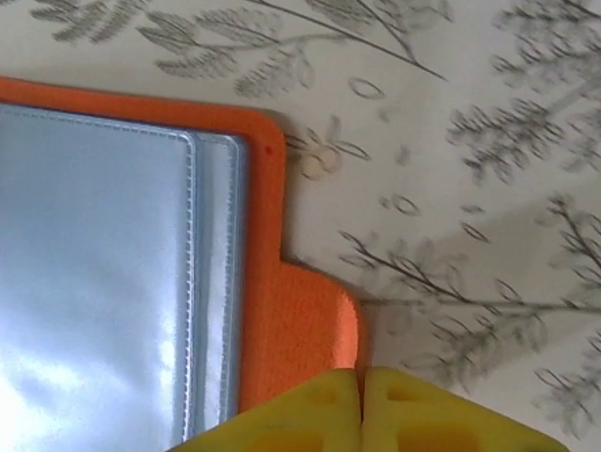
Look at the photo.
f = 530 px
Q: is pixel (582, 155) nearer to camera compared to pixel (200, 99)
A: Yes
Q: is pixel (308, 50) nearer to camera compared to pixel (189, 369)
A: Yes
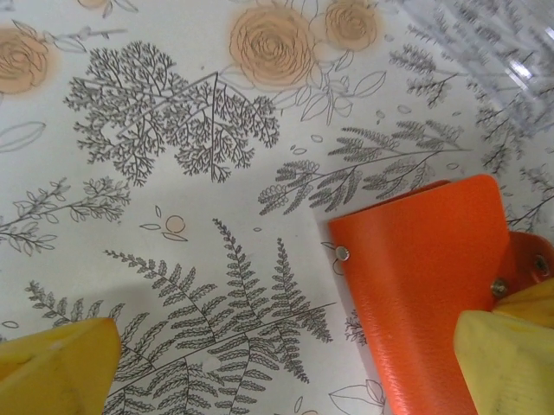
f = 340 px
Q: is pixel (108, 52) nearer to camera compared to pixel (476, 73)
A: Yes
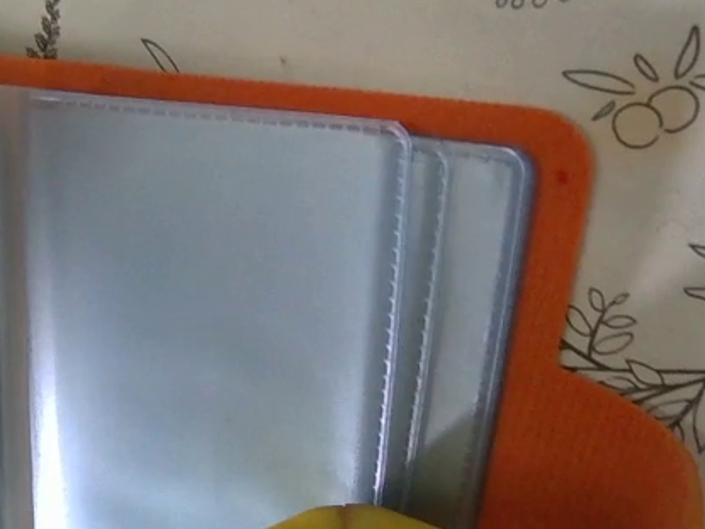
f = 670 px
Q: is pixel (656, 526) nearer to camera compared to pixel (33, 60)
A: Yes
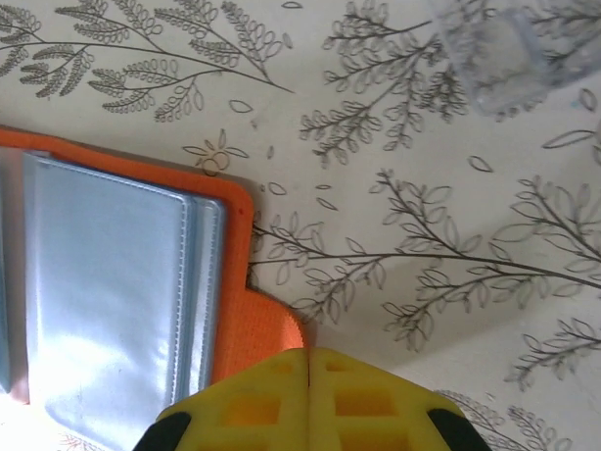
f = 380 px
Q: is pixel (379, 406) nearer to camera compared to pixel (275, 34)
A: Yes
